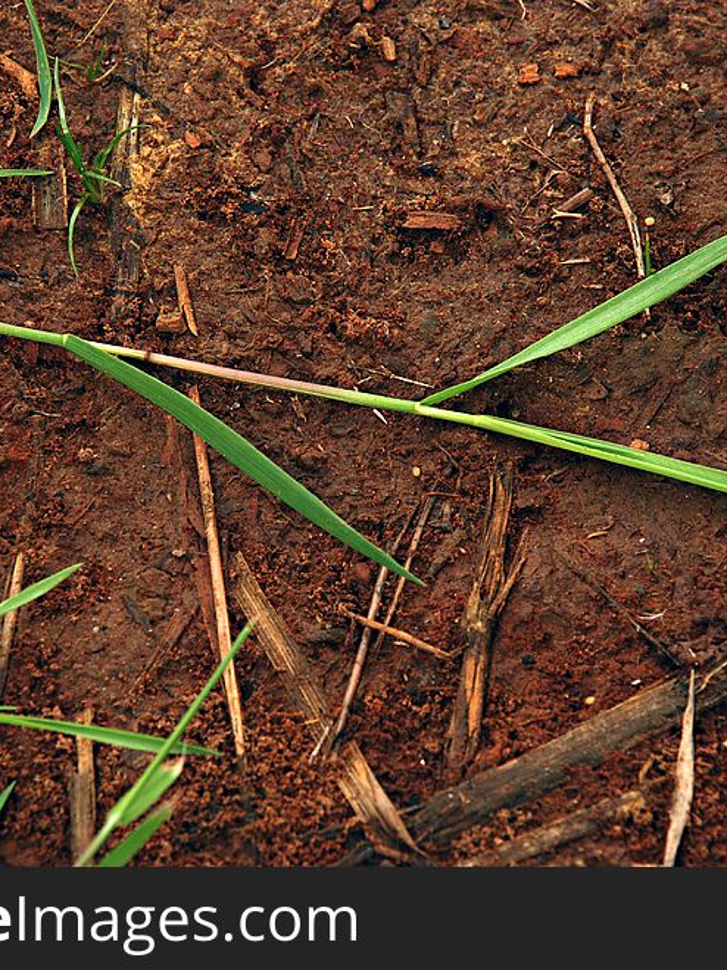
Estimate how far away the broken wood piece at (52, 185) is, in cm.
59.3
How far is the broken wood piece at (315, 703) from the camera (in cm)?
56.8
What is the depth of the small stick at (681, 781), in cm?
56.1
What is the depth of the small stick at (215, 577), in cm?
57.3
